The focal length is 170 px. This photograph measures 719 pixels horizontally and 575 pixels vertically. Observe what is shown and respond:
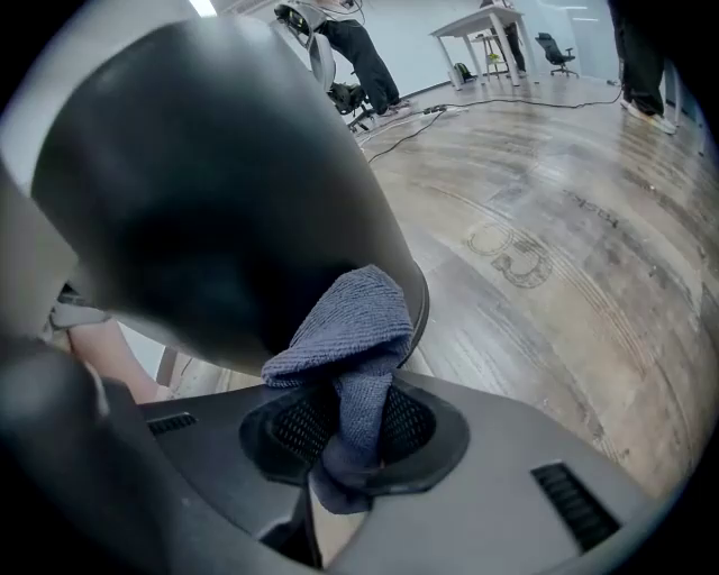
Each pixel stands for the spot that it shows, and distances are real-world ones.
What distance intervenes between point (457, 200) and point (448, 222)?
60 mm

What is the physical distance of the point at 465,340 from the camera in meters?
0.14

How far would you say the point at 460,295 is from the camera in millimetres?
168

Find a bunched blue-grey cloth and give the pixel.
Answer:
[348, 325]

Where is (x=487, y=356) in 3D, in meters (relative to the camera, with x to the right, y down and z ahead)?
(0.117, 0.064, 0.125)

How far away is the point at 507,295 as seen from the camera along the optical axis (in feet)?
0.46

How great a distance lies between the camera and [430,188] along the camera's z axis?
0.975 feet

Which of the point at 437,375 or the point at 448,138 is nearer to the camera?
the point at 437,375

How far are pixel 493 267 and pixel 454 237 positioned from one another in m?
0.07

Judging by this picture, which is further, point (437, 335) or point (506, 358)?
point (437, 335)

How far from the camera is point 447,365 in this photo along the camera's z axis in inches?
5.50

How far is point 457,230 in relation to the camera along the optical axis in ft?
0.70

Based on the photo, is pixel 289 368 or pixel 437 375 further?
pixel 437 375

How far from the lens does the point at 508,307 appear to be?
13.4cm

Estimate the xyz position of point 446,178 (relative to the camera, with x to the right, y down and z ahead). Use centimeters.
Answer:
(18.3, -22.1, 29.1)

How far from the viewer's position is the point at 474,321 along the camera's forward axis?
0.482 ft

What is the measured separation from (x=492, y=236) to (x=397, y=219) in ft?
0.54
